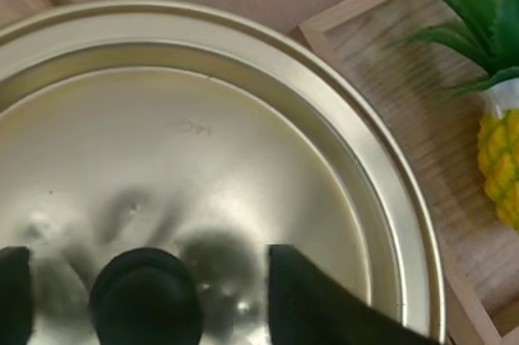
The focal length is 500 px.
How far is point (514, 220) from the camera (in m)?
0.197
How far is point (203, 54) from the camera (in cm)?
14.8
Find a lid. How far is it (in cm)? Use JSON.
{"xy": [168, 144], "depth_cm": 14.4}
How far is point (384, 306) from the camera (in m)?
0.146
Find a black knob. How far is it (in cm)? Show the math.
Pixel: (144, 311)
Endpoints: (95, 327), (198, 297)
Size in the image = sqrt((198 - 95)^2 + (327 - 297)^2) = 107 px
Real size ≈ 2.4 cm
Depth = focal length * real size / size in the image = 500 * 2.4 / 107 = 11.2 cm
